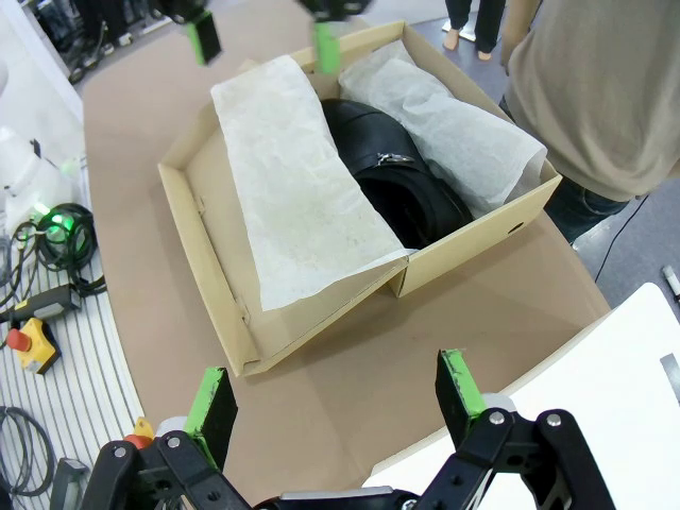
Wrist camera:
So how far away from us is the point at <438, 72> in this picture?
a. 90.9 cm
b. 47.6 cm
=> b
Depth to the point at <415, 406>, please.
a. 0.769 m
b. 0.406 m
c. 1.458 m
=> b
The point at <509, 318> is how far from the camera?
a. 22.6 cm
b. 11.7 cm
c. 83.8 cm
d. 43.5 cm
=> d
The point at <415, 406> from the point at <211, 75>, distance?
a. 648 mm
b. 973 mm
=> a
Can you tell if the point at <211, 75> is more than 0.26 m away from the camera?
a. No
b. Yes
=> b
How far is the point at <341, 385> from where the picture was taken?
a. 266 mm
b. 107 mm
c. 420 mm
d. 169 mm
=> c
